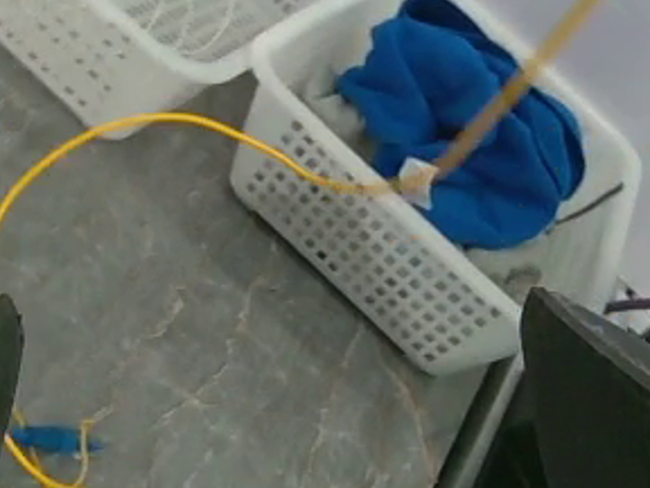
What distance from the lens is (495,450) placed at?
56.4cm

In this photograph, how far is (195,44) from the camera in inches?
26.49

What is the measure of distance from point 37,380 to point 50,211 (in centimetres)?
11.1

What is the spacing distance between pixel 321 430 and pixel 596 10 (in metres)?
0.449

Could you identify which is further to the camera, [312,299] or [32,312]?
[312,299]

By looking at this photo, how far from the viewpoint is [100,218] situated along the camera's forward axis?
20.00 inches

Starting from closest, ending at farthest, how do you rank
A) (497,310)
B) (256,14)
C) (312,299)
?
1. (497,310)
2. (312,299)
3. (256,14)

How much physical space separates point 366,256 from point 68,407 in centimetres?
20.5

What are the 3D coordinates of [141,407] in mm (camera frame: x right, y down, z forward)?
(-93, 82, 443)

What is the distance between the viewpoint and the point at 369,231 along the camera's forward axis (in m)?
0.528

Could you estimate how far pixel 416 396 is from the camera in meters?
0.569

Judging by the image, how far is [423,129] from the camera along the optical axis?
575mm

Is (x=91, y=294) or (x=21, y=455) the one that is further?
(x=91, y=294)

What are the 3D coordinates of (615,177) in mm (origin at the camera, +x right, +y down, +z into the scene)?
(238, -56, 741)

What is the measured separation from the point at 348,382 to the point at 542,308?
1.340 feet

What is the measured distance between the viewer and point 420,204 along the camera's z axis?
564 mm

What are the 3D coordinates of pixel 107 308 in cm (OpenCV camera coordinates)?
(-11.7, 3.4, 47.0)

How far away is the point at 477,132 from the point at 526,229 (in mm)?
76

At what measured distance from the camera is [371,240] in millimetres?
531

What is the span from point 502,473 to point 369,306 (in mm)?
130

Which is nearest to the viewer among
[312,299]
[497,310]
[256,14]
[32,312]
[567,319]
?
[567,319]

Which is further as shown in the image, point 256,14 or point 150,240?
point 256,14

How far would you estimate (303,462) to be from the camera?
48.3 cm
